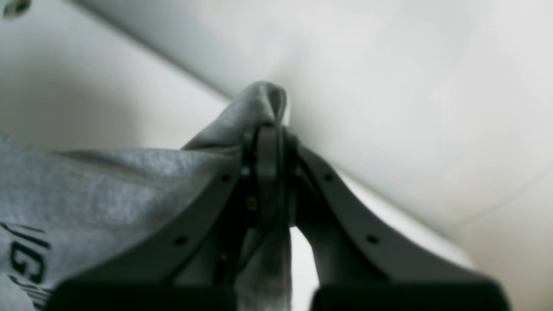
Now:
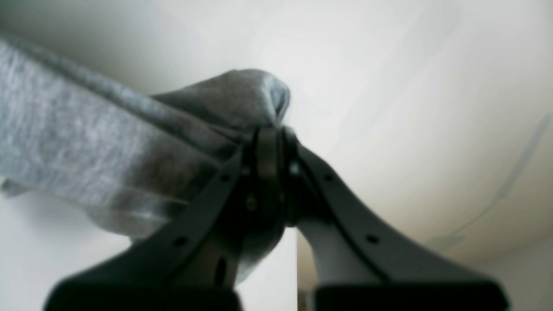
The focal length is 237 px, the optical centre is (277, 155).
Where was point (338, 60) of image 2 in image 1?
out of view
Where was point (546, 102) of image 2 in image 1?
out of view
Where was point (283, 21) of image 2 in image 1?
out of view
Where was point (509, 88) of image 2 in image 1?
out of view
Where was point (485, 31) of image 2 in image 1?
out of view
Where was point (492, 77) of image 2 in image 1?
out of view
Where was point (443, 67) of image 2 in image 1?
out of view
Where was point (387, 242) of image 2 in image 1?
on the gripper
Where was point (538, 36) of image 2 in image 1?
out of view
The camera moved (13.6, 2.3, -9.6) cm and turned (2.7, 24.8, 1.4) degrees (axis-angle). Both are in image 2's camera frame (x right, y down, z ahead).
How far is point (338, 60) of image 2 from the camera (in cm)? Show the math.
In image 1: out of view, so can't triangulate
Depth by eye ≈ 41.0 cm
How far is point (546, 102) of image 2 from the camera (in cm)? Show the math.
In image 1: out of view, so can't triangulate
Depth by eye ≈ 45.6 cm
